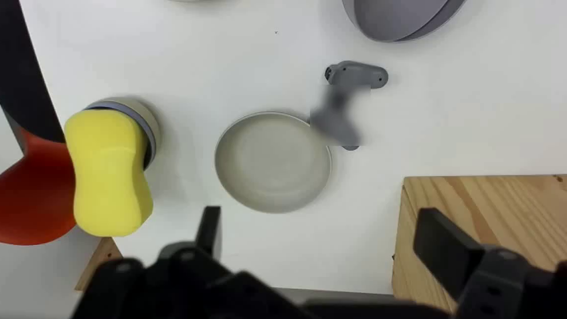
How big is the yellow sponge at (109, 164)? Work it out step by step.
True size: about 22.2 cm
Endpoints: (103, 110), (117, 235)
Size in pixels = sqrt((117 - 103)^2 + (235 - 110)^2) = 126 px
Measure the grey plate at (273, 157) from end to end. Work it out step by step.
True size: about 22.2 cm
Endpoints: (233, 123), (311, 201)
Size in pixels = sqrt((311 - 233)^2 + (201 - 123)^2) = 110 px
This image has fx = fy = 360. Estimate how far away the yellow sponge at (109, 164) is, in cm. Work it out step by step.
Distance from the camera = focal length * true size / size in pixels = 360 * 22.2 / 126 = 63.4 cm
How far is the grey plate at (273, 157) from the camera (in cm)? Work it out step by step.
Distance from the camera = focal length * true size / size in pixels = 360 * 22.2 / 110 = 72.7 cm
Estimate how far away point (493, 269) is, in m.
0.108
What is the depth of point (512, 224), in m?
0.582
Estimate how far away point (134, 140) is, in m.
0.615
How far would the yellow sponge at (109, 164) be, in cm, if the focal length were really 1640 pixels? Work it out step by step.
Distance from the camera = focal length * true size / size in pixels = 1640 * 22.2 / 126 = 289.0 cm
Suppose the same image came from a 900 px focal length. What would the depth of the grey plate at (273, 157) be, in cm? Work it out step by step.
Distance from the camera = focal length * true size / size in pixels = 900 * 22.2 / 110 = 181.6 cm
